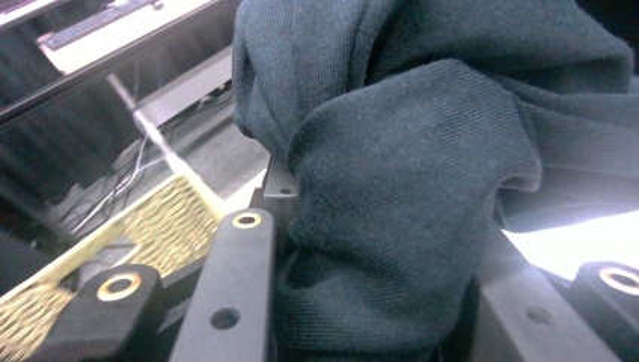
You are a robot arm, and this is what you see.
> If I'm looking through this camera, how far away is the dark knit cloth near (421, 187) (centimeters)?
The camera is 6.2 centimeters from the dark knit cloth near (421, 187).
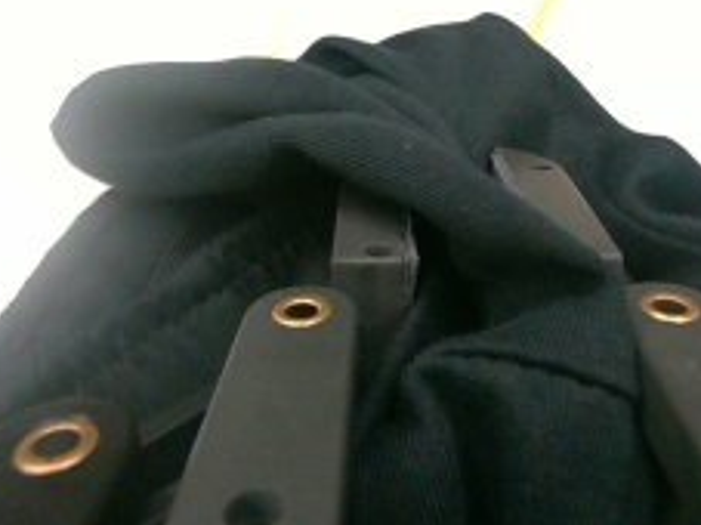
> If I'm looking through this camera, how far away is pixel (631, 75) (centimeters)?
The camera is 23.4 centimeters from pixel (631, 75).
